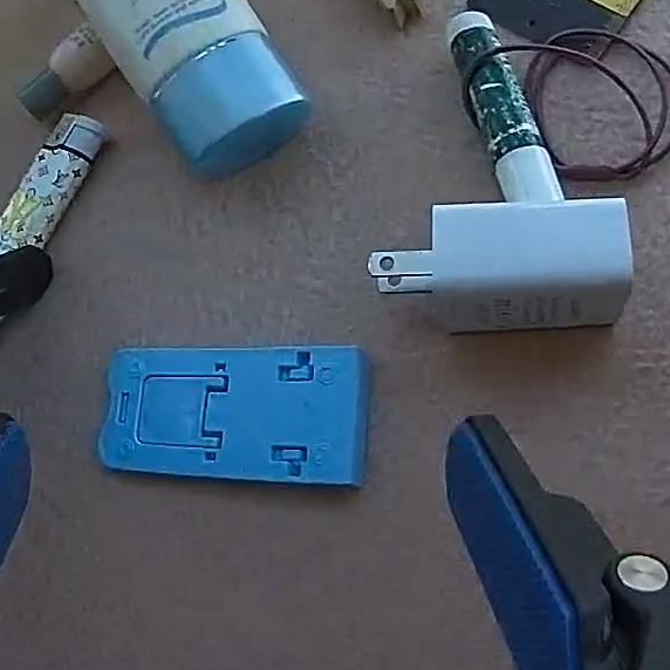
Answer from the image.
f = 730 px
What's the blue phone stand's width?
3.7 centimeters

